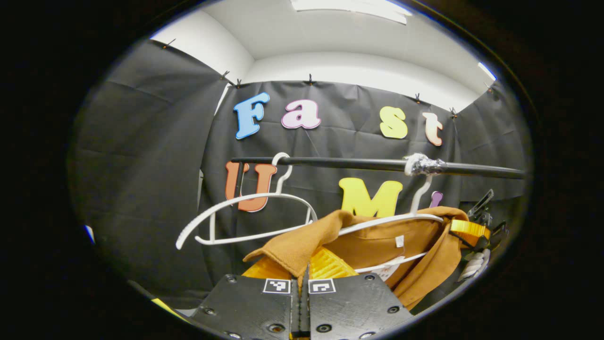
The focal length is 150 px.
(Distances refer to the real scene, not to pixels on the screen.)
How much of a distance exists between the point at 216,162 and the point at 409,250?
0.880 m

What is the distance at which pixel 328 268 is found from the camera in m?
0.085

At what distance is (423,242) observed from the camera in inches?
5.90

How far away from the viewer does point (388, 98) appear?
72.5cm

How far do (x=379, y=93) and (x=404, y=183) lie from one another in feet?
2.053

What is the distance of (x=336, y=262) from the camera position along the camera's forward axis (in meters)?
0.091

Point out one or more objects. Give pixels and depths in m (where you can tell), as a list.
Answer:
- bare white hanger (245, 222)
- black rail (358, 164): 0.198 m
- brown knit garment (415, 245): 0.150 m

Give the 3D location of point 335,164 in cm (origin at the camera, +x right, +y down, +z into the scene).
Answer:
(4.4, -1.4, 21.9)

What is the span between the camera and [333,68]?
1135 mm

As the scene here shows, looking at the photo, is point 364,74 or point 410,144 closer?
point 410,144

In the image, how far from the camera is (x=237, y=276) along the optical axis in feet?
0.200

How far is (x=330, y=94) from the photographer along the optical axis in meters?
0.762

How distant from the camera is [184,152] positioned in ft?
1.885

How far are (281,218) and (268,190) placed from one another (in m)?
0.168

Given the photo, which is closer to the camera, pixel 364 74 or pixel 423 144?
pixel 423 144

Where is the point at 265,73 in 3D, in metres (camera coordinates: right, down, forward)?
(-0.413, -1.191, 1.250)

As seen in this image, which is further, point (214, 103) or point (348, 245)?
point (214, 103)

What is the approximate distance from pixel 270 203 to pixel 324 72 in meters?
1.368
